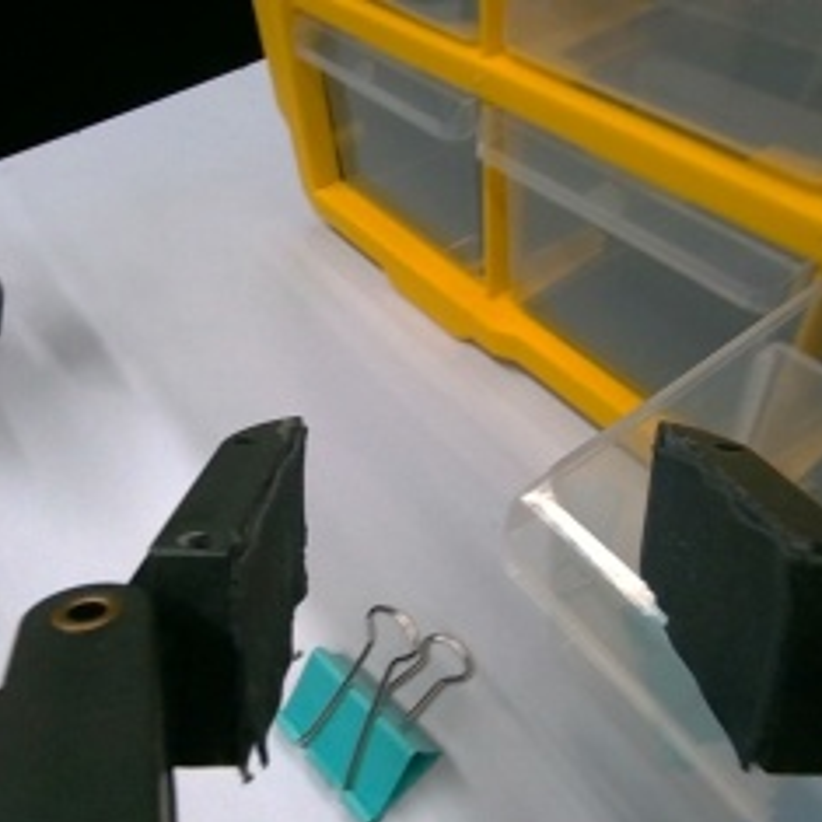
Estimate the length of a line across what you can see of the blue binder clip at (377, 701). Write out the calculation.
True span ≈ 5.3 cm
Edges: (319, 764), (441, 634)
Apparent span = √((441 - 319)² + (764 - 634)²) = 178 px
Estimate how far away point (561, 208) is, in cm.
24.7
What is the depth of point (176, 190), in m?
0.44
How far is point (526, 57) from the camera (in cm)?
22.4
